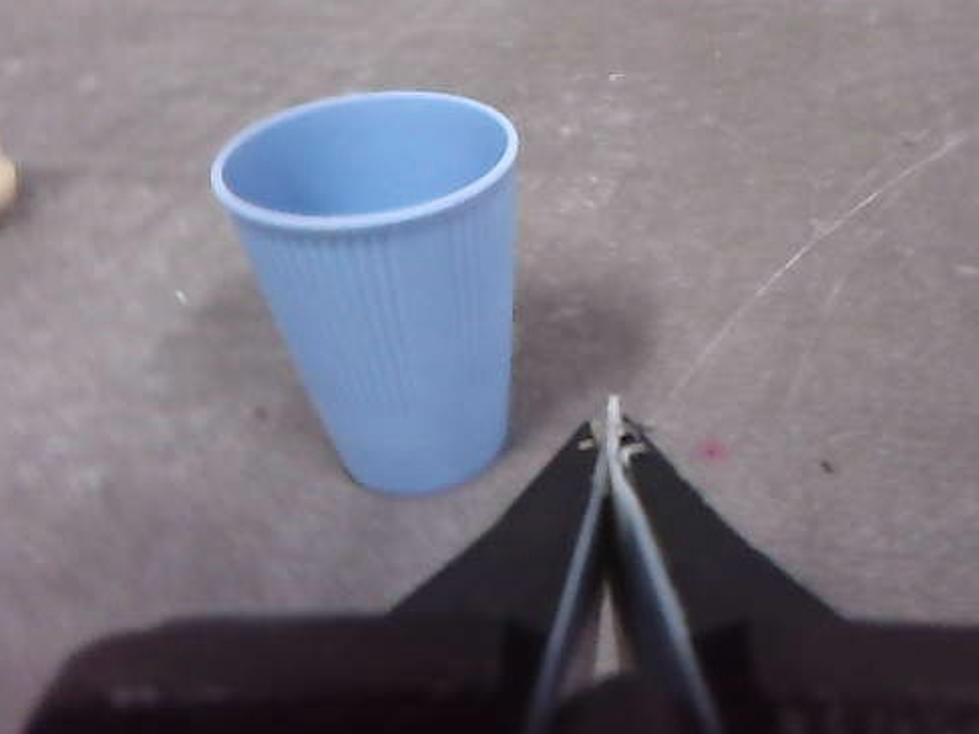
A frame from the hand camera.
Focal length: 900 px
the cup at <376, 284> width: 0.070 meters
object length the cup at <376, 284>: 0.123 meters
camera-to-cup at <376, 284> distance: 0.231 meters
